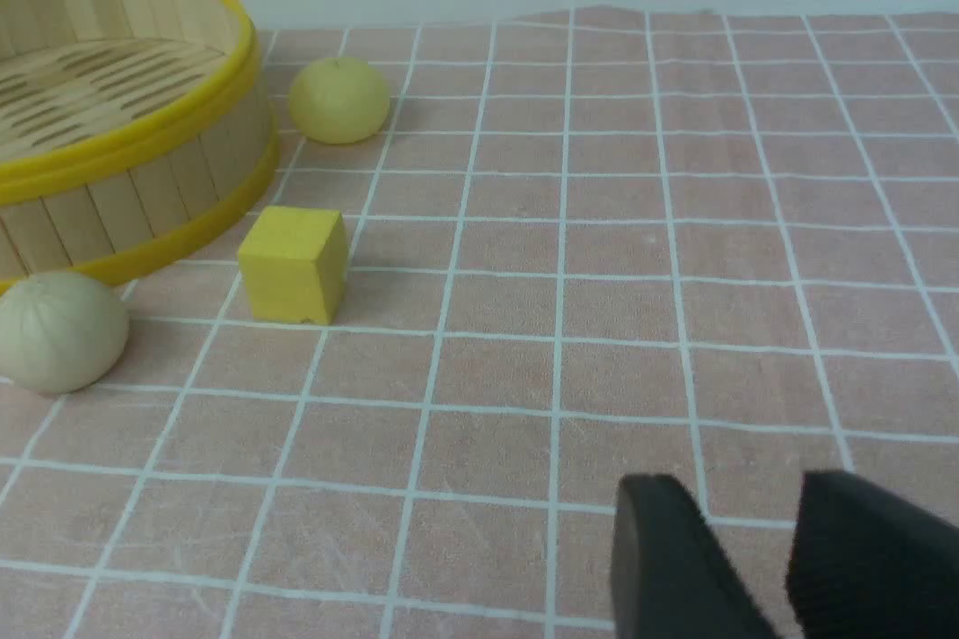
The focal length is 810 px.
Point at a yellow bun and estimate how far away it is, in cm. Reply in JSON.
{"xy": [338, 100], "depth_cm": 42.8}
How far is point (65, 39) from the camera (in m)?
0.491
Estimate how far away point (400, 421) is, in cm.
30.3
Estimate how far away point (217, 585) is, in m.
0.260
